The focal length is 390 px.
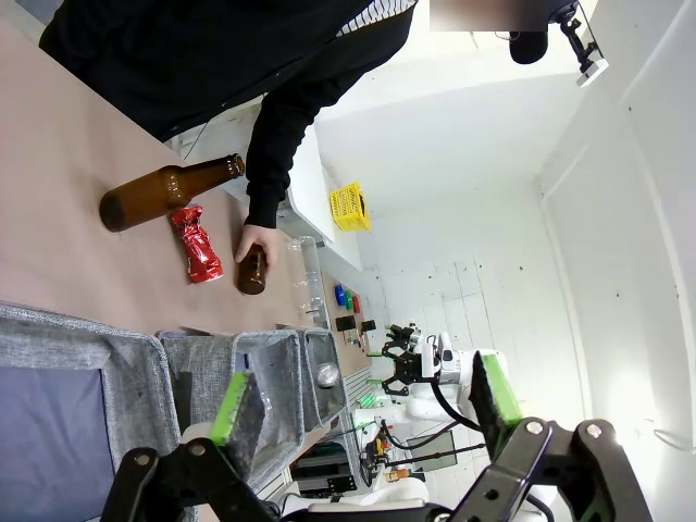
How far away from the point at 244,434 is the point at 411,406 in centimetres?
215.1

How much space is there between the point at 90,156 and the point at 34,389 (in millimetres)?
288

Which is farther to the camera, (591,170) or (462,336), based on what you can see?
(462,336)

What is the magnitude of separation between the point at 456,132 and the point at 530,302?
182.1cm

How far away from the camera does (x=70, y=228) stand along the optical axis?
360mm

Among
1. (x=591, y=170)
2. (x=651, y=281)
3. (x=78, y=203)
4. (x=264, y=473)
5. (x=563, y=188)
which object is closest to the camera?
(x=78, y=203)

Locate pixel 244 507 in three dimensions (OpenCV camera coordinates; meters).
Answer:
(-0.024, 0.057, 0.079)

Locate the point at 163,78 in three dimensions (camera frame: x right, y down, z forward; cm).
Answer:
(-27.0, -27.5, 49.1)

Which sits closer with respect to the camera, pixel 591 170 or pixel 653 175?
pixel 653 175

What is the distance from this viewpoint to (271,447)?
2.148ft

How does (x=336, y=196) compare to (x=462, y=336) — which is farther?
(x=462, y=336)

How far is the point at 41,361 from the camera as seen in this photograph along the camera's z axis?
27.9 cm

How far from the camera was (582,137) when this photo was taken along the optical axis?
2.27 m

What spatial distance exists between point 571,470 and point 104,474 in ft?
1.37

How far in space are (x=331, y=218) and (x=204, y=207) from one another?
144.1 centimetres

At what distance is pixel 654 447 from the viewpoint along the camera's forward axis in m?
1.95

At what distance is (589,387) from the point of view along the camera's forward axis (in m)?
3.09

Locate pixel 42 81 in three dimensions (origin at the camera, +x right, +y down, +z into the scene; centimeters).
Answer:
(-35.2, -21.5, 32.1)

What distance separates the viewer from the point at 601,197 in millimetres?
2260

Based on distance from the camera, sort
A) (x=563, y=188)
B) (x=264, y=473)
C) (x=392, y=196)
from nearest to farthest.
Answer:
(x=264, y=473)
(x=563, y=188)
(x=392, y=196)

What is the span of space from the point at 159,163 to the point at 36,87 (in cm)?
25.9

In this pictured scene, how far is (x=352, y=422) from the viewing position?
201.3cm

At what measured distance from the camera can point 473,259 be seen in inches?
140.48
